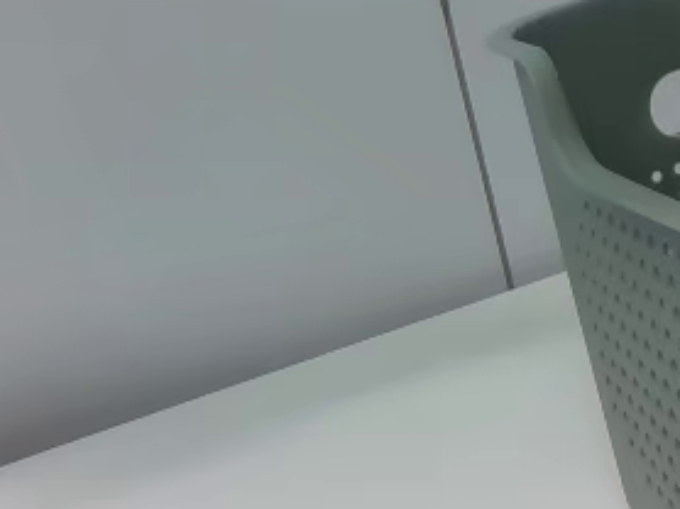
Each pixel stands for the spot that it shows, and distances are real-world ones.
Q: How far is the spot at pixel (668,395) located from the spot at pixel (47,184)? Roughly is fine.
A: 16 inches
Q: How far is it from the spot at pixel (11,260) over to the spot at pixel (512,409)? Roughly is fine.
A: 11 inches
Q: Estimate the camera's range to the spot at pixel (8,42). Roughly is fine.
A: 30 inches
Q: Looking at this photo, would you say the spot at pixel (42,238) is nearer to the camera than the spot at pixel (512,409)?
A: no
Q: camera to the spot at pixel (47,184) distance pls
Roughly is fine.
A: 31 inches
